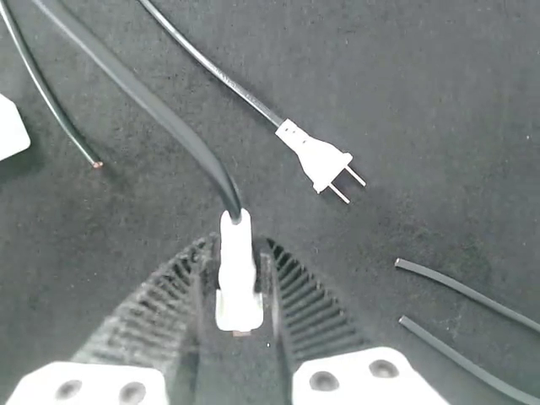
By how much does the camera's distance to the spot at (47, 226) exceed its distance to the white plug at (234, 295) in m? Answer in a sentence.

Along the depth axis, the spot at (47, 226) lies beyond the white plug at (234, 295) by 0.08 m.

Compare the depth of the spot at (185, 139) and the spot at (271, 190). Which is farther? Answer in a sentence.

Checking the spot at (185, 139) against the spot at (271, 190), the farther from the camera turns out to be the spot at (271, 190).

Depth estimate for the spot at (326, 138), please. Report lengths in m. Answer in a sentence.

From the look of it, the spot at (326, 138) is 0.20 m from the camera.

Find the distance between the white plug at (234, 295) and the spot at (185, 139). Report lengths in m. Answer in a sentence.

The distance separating the white plug at (234, 295) and the spot at (185, 139) is roughly 0.05 m.

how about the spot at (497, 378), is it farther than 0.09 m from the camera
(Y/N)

Y

